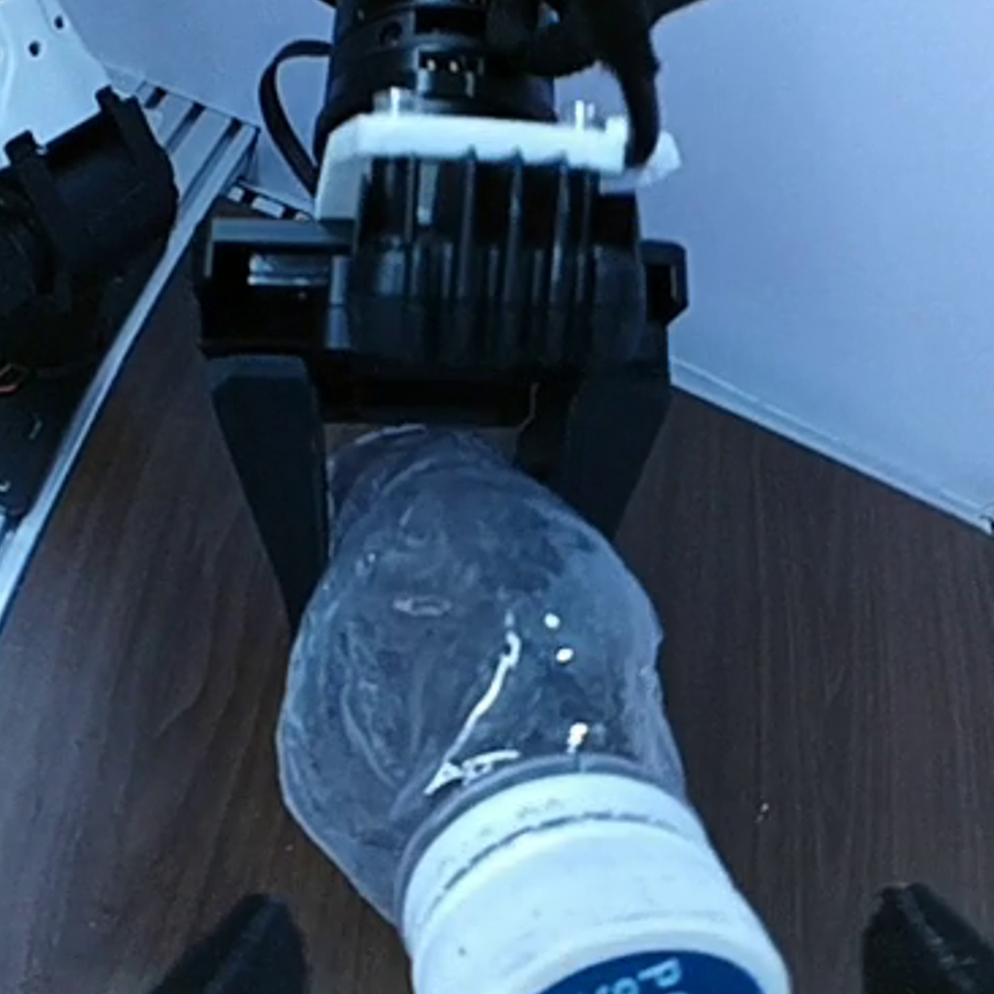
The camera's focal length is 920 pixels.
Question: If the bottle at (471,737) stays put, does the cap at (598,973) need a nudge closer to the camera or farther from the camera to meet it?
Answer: Farther

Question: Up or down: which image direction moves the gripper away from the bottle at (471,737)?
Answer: Down

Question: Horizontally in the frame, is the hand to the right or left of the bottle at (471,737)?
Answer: Right

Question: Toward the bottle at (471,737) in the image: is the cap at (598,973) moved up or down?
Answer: Up

